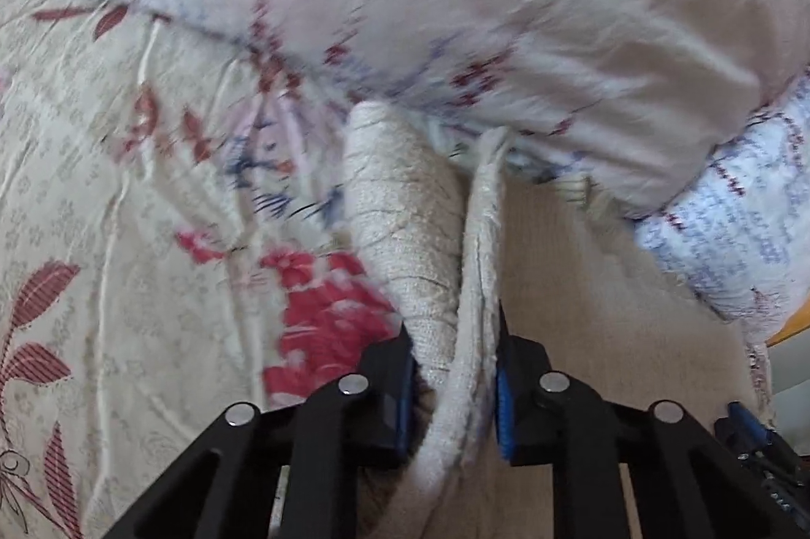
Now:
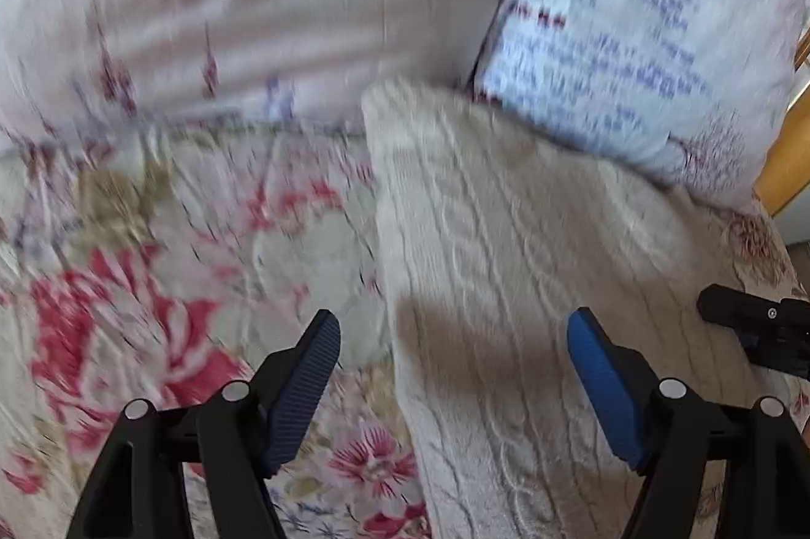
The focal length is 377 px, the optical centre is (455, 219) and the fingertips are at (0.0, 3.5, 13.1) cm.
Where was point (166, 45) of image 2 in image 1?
[562, 86]
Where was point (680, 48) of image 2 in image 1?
[788, 231]
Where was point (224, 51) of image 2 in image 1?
[584, 118]
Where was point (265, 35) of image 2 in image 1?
[615, 125]
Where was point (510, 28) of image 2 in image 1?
[707, 181]
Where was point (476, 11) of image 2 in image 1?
[700, 163]
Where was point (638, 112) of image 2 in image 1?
[748, 267]
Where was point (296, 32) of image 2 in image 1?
[632, 136]
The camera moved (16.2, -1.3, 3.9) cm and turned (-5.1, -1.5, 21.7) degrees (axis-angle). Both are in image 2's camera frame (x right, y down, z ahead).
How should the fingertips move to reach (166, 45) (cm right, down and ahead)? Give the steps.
In image 1: (562, 86)
Lens distortion: too large to triangulate
Depth by eye ≈ 12.4 cm
Right of the camera ≈ -13.6 cm
Down from the camera ≈ -8.2 cm
Offset = (right, down, depth) - fingertips = (-13.6, -8.2, 12.4) - (0.0, 3.5, 13.1) = (-13.6, -11.7, -0.7) cm
Between the fingers? no
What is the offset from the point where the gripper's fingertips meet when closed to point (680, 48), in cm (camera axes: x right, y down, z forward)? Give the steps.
In image 1: (788, 231)
Lens distortion: too large to triangulate
Depth by eye ≈ 22.7 cm
Right of the camera ≈ 17.1 cm
Down from the camera ≈ -13.0 cm
Offset = (right, down, depth) - fingertips = (17.1, -13.0, 22.7) - (0.0, 3.5, 13.1) = (17.1, -16.5, 9.6) cm
Between the fingers? no
